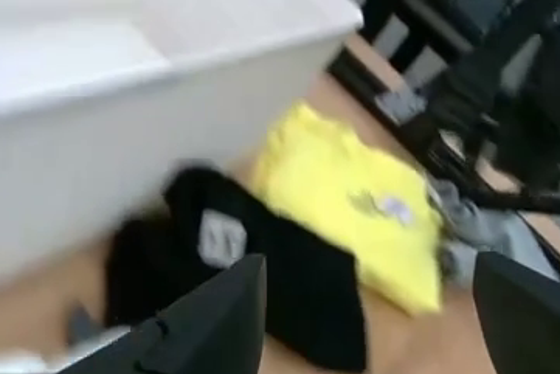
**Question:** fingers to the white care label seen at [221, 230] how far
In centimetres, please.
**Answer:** Around 34.2 centimetres, I'd say.

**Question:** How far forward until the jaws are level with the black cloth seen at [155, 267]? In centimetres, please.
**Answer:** 27.3 centimetres forward.

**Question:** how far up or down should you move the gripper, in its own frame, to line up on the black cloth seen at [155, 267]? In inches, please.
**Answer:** The TCP, moving up or down in the gripper frame to center on the black cloth seen at [155, 267], needs to go 6.1 inches down.

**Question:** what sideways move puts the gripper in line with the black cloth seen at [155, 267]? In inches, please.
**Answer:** For the black cloth seen at [155, 267]: 5.9 inches left.

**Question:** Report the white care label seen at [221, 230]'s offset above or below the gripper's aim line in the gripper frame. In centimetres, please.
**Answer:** The up/down offset of the white care label seen at [221, 230] from the tool axis, in the gripper's frame, is 13.3 centimetres down.

